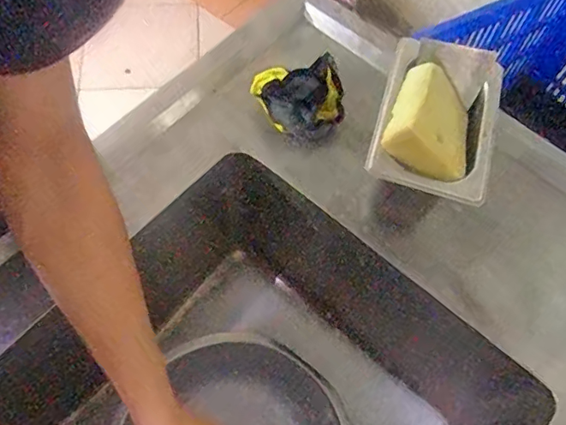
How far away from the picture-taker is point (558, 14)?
121.5 cm

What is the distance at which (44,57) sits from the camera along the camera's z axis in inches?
13.46

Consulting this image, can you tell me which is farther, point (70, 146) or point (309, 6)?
point (309, 6)

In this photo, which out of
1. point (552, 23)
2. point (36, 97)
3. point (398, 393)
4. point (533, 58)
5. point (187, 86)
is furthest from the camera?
point (533, 58)

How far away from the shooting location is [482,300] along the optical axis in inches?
22.45

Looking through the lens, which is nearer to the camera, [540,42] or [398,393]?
[398,393]

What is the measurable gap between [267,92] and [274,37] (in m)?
0.163

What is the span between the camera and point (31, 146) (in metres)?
0.370

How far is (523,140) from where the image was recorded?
63.5cm

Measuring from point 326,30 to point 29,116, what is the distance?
1.565 feet

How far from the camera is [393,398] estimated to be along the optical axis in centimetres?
78.7

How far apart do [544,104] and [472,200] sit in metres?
1.155

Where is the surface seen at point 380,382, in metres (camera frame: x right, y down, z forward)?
(0.152, 0.265, 0.802)

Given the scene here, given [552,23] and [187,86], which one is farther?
[552,23]

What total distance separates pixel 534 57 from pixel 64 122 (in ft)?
4.354

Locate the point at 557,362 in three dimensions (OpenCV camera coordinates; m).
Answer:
(0.287, 0.157, 0.539)

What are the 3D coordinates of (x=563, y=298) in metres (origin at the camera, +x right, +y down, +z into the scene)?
(0.314, 0.097, 0.578)

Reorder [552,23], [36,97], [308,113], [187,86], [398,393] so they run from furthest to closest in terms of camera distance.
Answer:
[552,23]
[398,393]
[187,86]
[308,113]
[36,97]

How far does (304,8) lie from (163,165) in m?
0.302

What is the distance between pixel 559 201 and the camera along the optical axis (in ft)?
2.023

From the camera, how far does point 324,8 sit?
2.407 feet

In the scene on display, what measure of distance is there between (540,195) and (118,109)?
0.553 metres

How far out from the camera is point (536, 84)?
4.663 ft
